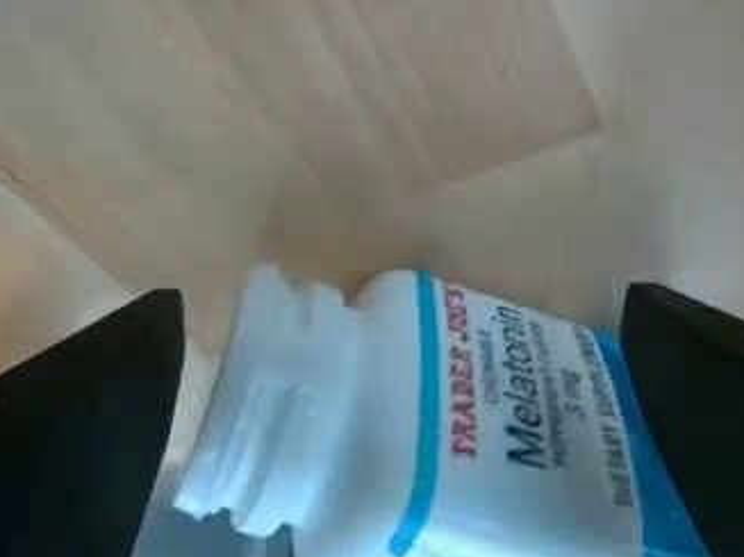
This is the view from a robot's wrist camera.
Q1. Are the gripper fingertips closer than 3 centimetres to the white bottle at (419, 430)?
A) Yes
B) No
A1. A

